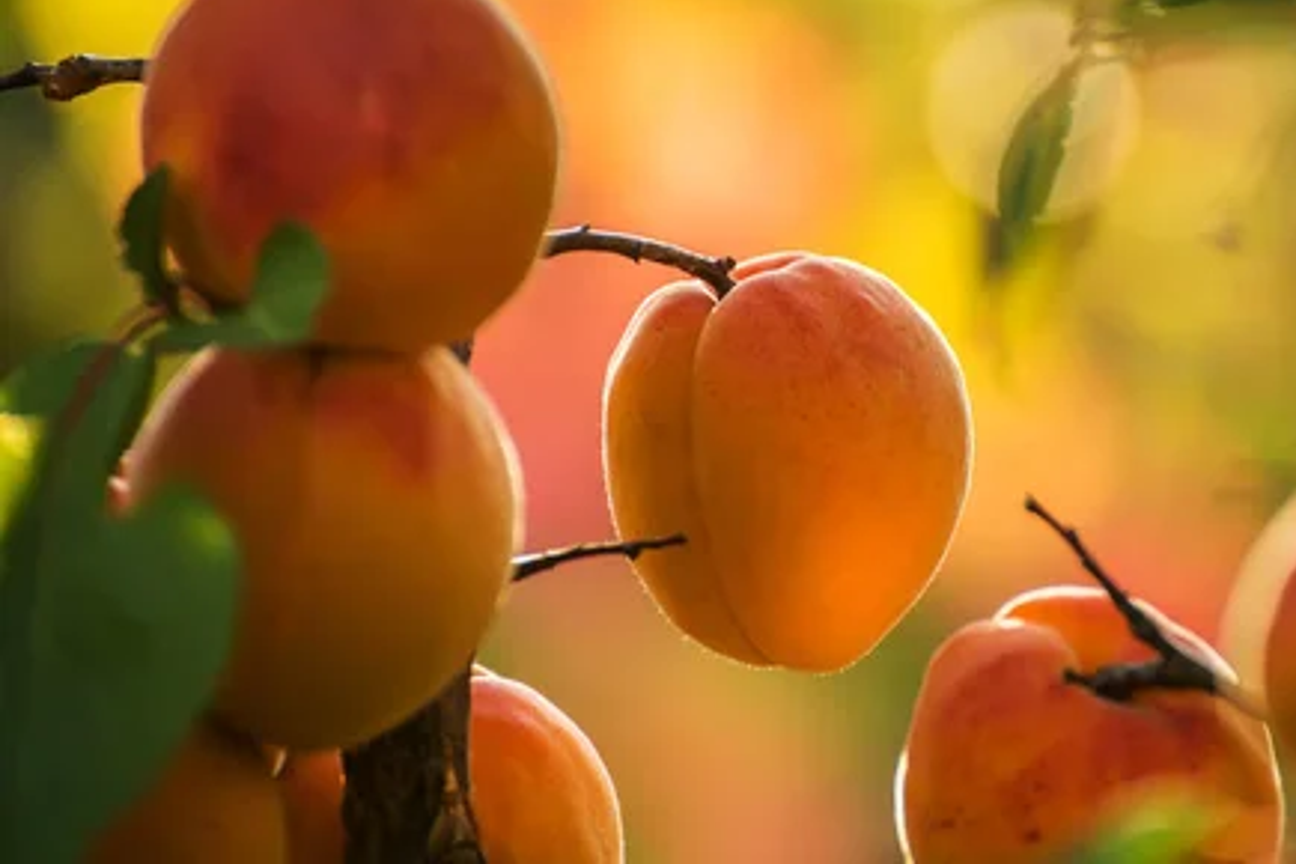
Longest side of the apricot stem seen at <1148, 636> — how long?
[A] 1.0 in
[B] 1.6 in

[B]

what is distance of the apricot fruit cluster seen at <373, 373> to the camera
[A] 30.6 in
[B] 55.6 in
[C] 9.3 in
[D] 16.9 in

[D]

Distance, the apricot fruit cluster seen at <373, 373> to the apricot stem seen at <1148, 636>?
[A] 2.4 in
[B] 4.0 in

[B]

